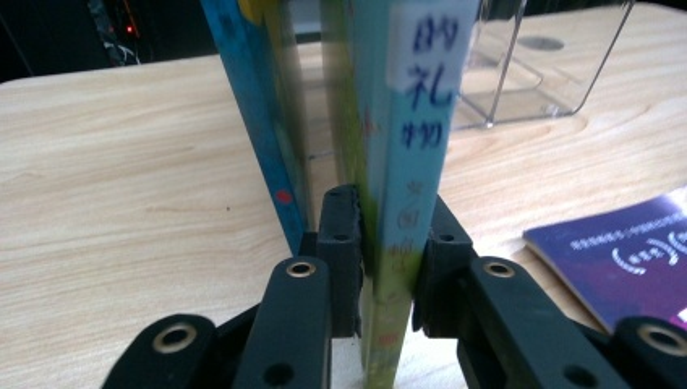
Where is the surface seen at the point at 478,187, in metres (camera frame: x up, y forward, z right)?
(0.005, 0.207, 0.079)

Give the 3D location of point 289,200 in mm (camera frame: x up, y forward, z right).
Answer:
(-1, 108, -17)

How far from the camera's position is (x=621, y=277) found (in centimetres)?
15.0

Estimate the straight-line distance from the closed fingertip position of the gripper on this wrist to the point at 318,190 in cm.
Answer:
9.8

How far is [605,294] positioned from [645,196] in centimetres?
9.4

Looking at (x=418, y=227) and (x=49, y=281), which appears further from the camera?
(x=49, y=281)

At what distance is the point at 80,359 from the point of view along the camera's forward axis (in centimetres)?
13.5

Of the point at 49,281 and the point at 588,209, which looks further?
the point at 588,209

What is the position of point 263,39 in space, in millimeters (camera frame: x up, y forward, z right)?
(38, 85, -20)

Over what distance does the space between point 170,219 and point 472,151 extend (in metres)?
0.190

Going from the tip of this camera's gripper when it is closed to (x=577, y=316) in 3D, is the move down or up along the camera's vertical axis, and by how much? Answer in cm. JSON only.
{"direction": "down", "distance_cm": 4.3}

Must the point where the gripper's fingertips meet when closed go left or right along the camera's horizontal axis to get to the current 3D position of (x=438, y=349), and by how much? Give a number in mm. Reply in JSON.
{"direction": "right", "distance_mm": 27}

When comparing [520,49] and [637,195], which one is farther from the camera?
[520,49]

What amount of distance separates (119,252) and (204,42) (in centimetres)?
163.9

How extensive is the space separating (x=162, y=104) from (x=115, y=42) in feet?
4.773

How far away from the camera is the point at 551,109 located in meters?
0.269

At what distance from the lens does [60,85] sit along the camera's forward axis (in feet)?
1.057

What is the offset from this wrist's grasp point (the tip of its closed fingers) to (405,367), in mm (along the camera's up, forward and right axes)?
(-57, 18, 13)

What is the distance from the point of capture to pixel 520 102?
27.8 cm

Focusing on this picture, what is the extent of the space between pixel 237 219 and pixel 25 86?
11.54 inches

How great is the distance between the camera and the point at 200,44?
1578 mm

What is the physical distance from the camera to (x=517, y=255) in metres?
0.170

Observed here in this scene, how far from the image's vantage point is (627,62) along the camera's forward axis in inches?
13.68

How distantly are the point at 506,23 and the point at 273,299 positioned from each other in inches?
8.92

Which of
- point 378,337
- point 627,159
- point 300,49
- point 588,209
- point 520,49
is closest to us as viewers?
point 378,337

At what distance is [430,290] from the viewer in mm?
74

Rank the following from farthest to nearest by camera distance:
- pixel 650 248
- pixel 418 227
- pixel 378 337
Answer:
pixel 650 248 → pixel 378 337 → pixel 418 227
